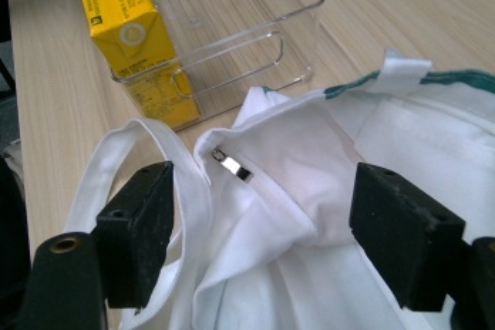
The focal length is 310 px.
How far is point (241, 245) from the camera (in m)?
0.18
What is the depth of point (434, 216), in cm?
6.7
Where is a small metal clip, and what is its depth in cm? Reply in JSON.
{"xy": [228, 162], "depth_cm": 21.8}
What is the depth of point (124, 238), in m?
0.07
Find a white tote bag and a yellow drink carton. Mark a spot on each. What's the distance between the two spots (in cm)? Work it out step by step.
White tote bag: at (268, 269), depth: about 19.3 cm
Yellow drink carton: at (130, 33), depth: about 17.7 cm
Offset in the image plane: about 16.3 cm
Depth offset = 19.3 - 17.7 = 1.6 cm
Total distance = sqrt(offset in the image plane^2 + depth offset^2) = sqrt(16.3^2 + 1.6^2) = 16.4 cm
